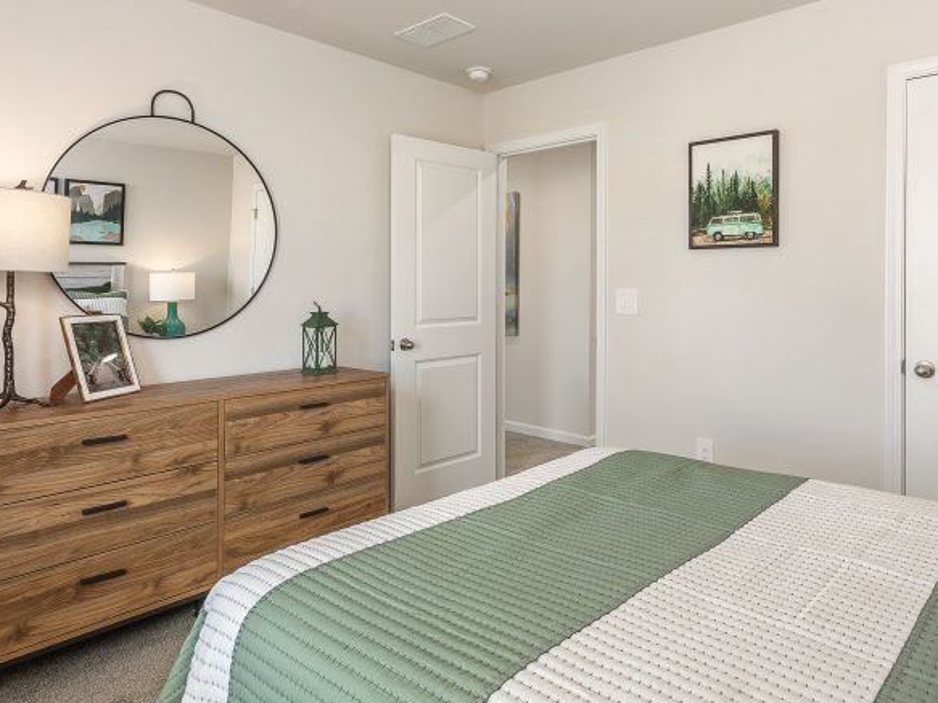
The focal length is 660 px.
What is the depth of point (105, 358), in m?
2.37
